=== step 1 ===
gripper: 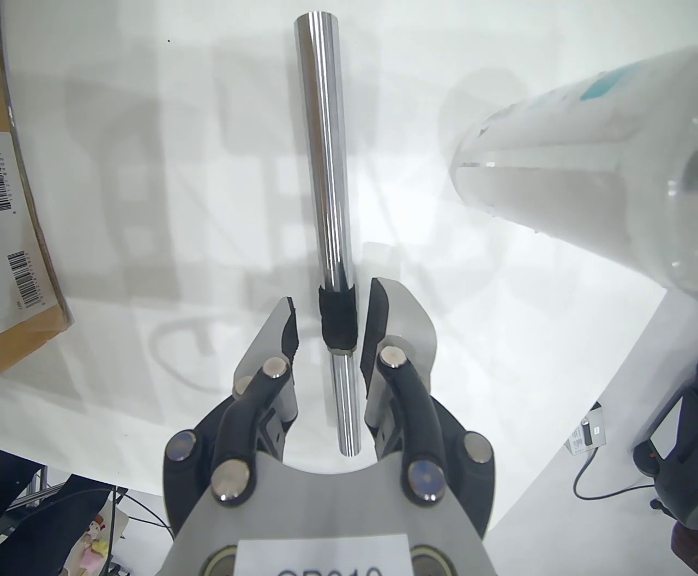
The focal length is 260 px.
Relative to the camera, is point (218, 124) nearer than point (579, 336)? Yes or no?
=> yes
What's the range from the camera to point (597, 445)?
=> 88.0 centimeters
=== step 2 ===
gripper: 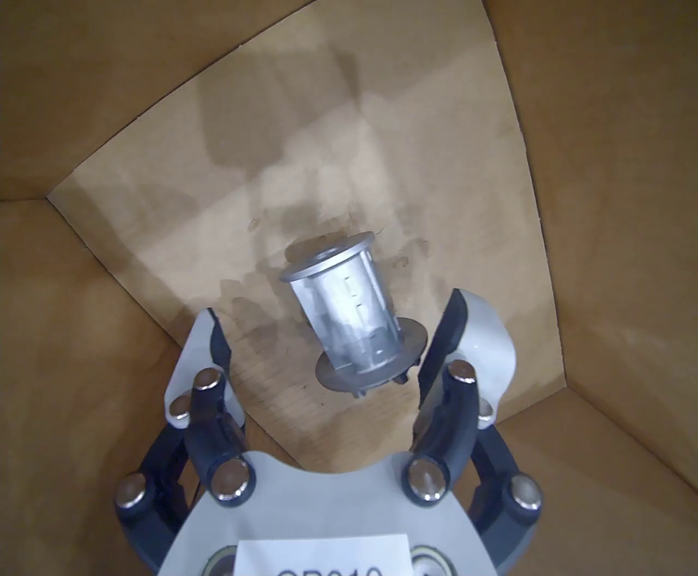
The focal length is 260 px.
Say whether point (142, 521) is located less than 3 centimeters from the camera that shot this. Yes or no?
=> no
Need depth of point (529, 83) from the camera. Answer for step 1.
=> 10.4 centimeters
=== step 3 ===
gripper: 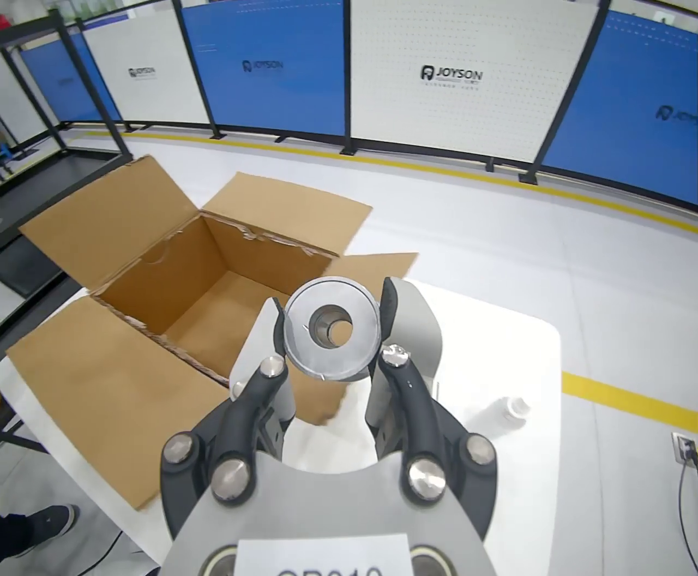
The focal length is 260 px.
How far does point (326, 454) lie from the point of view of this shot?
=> 37.3 centimeters
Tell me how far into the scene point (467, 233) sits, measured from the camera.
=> 156.9 centimeters
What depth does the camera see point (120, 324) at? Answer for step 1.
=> 16.9 centimeters
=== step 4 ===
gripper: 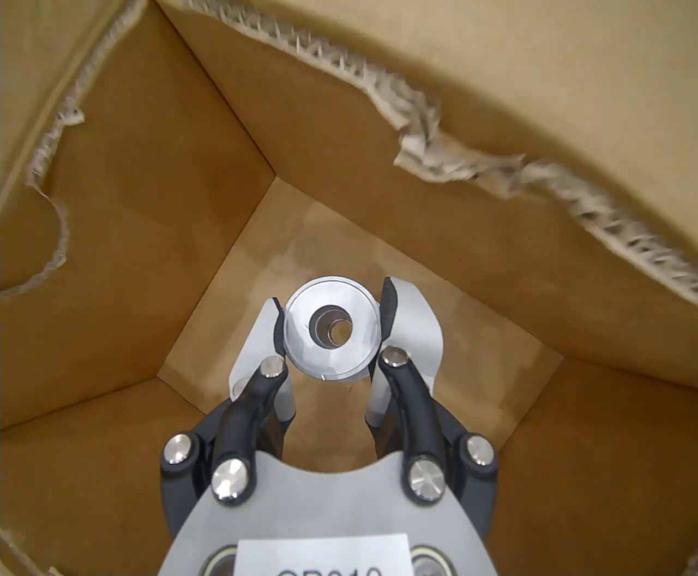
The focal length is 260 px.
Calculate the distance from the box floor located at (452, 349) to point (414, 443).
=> 16.6 centimeters
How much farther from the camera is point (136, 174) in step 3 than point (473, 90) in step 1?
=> 31.6 centimeters
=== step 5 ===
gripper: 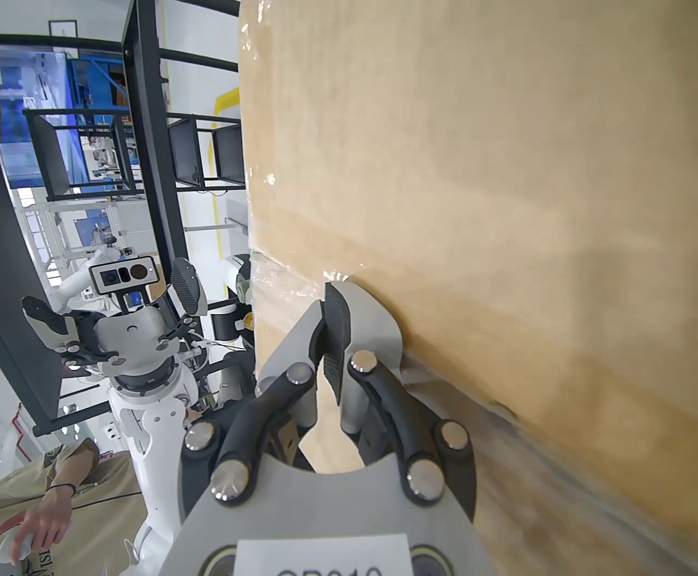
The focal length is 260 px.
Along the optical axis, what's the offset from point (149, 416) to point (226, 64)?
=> 33.8 centimeters
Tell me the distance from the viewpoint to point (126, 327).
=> 24.6 centimeters
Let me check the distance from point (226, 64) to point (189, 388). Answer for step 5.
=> 79.7 centimeters
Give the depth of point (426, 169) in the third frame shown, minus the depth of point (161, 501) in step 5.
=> 170.2 centimeters
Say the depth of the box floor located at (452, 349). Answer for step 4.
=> 21.5 centimeters
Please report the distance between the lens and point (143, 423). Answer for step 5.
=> 31.9 centimeters
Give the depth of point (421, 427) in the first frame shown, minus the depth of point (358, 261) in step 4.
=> -15.4 centimeters
